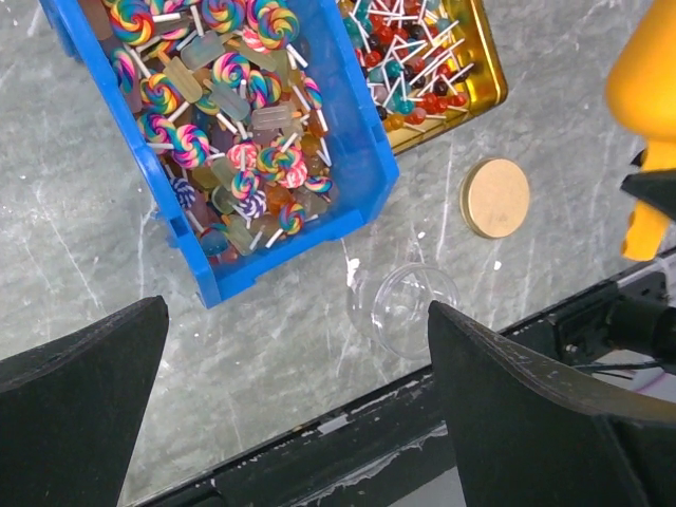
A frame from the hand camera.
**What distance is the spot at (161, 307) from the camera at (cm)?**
14.2 centimeters

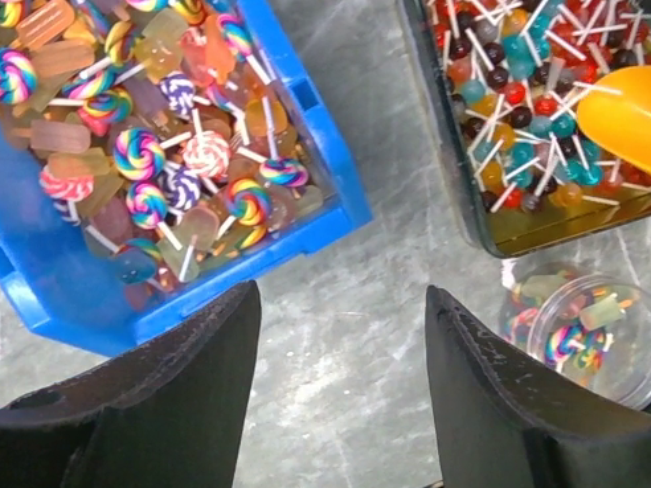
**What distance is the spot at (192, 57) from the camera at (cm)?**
29.6 centimeters

